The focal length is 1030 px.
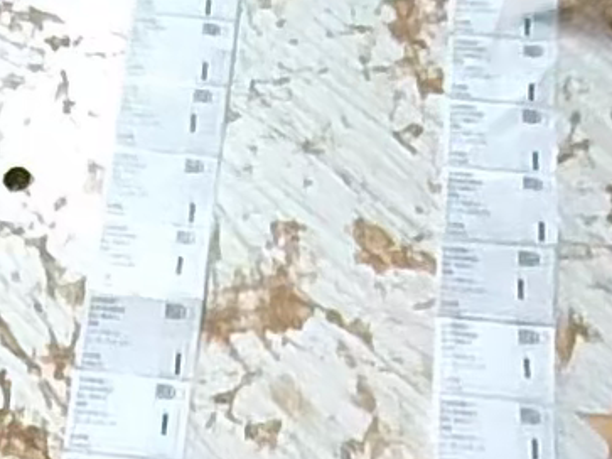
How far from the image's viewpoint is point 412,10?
615mm

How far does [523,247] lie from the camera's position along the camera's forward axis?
564mm

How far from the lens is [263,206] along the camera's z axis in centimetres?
56.4

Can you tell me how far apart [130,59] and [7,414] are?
212 mm

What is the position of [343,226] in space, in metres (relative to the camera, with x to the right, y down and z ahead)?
(0.020, -0.001, 0.564)

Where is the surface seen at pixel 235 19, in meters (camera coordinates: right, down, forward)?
(-0.041, -0.122, 0.602)

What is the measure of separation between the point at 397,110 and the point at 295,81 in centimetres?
5.9

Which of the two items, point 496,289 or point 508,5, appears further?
point 508,5

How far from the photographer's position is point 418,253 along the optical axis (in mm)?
560

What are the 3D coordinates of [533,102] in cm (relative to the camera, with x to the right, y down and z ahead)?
(12.7, -7.1, 59.8)

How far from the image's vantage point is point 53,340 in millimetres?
528

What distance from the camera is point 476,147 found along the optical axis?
58.3 cm

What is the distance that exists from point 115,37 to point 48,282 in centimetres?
15.2

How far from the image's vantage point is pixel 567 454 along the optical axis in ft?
1.73

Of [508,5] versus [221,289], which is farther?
[508,5]

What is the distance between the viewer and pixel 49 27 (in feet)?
1.96

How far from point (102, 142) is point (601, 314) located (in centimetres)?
28.4

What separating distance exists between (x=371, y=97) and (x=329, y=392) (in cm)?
17.2

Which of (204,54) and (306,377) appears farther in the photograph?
(204,54)

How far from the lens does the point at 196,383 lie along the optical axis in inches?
20.68

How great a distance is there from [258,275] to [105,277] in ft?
0.27
